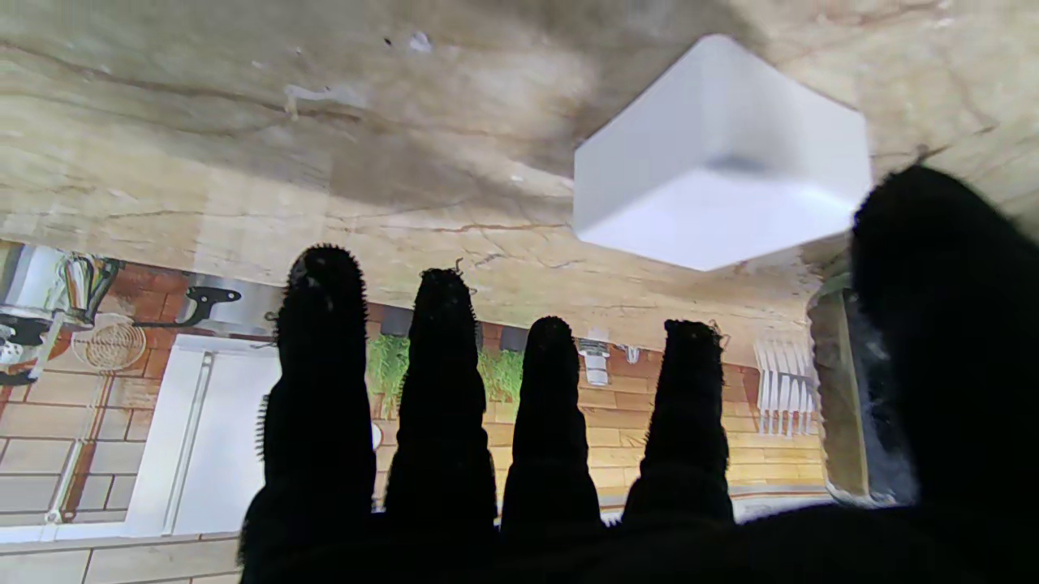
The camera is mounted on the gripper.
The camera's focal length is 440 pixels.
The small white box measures seven centimetres across.
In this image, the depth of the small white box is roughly ten centimetres.
